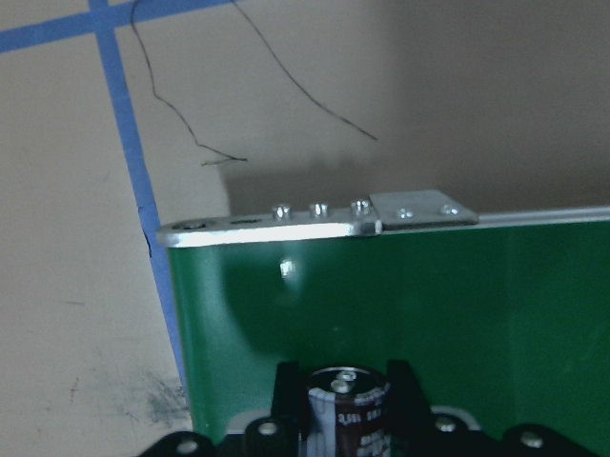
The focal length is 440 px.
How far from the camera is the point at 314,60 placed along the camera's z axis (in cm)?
21.0

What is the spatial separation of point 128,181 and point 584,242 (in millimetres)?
205

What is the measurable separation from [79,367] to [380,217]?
200 millimetres

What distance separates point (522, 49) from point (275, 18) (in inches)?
4.54

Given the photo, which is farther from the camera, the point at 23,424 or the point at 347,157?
the point at 23,424

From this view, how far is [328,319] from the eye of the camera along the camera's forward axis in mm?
156

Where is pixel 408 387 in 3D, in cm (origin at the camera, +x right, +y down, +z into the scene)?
(3.1, 5.0, 13.7)

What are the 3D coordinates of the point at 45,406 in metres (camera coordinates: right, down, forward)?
(-0.155, 0.105, 0.258)

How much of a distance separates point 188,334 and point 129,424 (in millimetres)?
137

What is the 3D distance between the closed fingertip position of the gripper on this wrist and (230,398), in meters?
0.042

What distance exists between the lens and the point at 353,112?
0.213m

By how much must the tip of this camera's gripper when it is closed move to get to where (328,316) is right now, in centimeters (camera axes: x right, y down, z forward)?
(-0.5, -2.7, -0.5)

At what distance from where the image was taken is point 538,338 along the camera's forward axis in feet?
0.520

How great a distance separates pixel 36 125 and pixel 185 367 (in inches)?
5.97

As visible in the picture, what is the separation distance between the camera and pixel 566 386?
16.3 centimetres

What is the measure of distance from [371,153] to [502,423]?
0.128 meters

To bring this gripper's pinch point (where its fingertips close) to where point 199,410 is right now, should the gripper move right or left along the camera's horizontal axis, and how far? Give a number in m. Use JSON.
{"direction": "left", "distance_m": 0.053}

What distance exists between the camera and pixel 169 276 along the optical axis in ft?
0.779

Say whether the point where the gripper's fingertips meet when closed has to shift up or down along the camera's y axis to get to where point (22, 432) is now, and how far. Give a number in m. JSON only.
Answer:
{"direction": "down", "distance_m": 0.065}

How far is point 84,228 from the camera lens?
0.234m

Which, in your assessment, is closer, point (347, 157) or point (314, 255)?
point (314, 255)

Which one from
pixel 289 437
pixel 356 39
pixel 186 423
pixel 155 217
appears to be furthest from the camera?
pixel 186 423

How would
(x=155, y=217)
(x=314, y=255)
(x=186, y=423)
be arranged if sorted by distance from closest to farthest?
(x=314, y=255)
(x=155, y=217)
(x=186, y=423)

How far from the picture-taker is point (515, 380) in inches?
6.34

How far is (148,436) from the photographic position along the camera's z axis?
25.8 centimetres

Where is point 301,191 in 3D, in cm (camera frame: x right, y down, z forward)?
(-0.4, -1.8, 22.2)

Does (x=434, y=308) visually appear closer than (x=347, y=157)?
Yes
